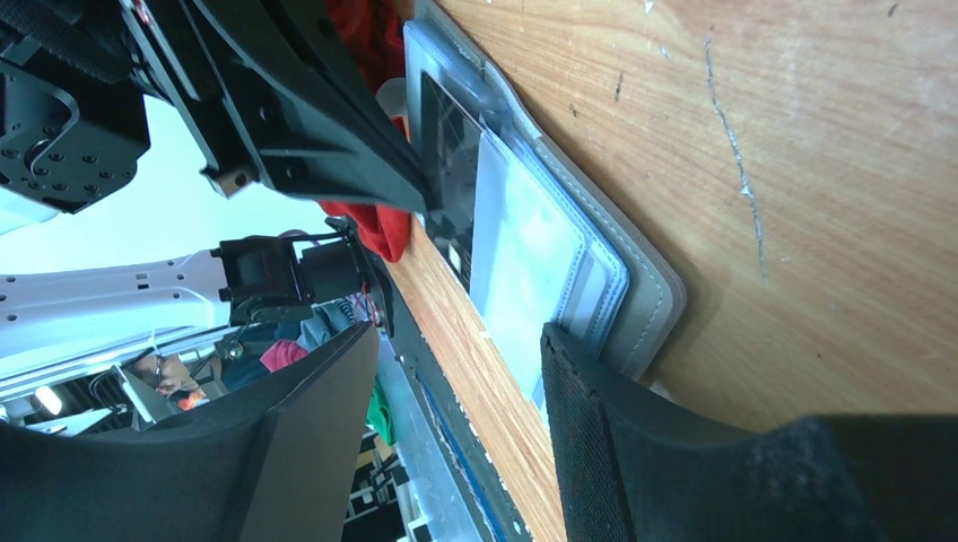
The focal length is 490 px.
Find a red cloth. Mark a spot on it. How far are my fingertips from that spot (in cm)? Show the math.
Where the fingertips would meet: at (454, 332), depth ≈ 14.9 cm
Red cloth: at (273, 356), depth ≈ 93.1 cm
Forward = object depth - fingertip depth = 93.1 - 14.9 = 78.2 cm
Right of the fingertips ≈ -37.9 cm
Down from the fingertips ≈ 15.0 cm
Total distance = sqrt(forward^2 + right^2 + down^2) = sqrt(78.2^2 + (-37.9)^2 + 15.0^2) = 88.2 cm
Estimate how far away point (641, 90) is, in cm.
9.9
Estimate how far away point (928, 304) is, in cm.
6.3
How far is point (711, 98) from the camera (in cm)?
8.5
